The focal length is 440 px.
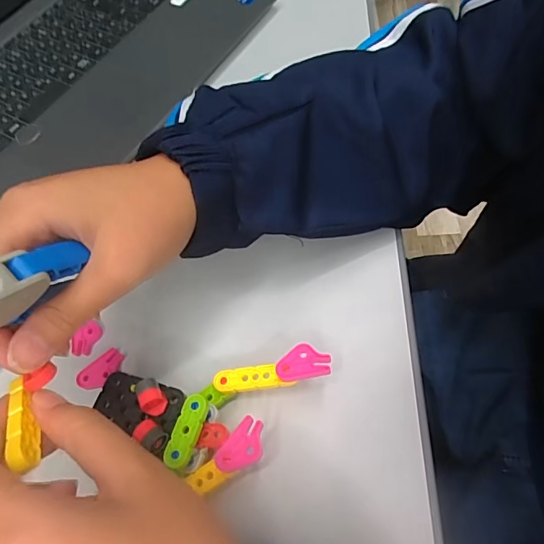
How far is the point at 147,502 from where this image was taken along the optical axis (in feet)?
0.495

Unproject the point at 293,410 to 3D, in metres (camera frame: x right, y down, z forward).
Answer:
(0.013, 0.082, 0.259)

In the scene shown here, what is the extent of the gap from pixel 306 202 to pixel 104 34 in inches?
12.40

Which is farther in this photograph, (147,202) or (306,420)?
(306,420)

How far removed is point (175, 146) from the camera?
20.8cm

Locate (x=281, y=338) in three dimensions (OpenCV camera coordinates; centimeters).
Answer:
(0.6, 4.3, 28.4)

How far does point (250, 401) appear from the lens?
0.264 m

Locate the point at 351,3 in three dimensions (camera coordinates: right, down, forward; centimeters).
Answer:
(9.0, -30.7, 50.1)

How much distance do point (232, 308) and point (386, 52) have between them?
20.3 centimetres

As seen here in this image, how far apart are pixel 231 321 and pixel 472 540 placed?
263mm

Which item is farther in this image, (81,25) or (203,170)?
(81,25)

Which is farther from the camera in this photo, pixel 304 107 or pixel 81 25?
pixel 81 25

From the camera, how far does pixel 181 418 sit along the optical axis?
227 millimetres

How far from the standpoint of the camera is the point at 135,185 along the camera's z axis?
0.197 meters

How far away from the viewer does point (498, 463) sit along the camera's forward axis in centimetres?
37.6

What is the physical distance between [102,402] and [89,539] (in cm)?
11.3

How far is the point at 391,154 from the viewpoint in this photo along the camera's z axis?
0.854 feet

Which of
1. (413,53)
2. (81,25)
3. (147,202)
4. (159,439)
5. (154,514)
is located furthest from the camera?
(81,25)

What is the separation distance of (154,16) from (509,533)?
1.810 ft

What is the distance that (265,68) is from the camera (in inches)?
22.79

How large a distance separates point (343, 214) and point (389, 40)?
0.459 feet

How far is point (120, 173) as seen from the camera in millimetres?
200

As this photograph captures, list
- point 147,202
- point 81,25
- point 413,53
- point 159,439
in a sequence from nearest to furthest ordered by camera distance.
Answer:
point 147,202, point 159,439, point 413,53, point 81,25
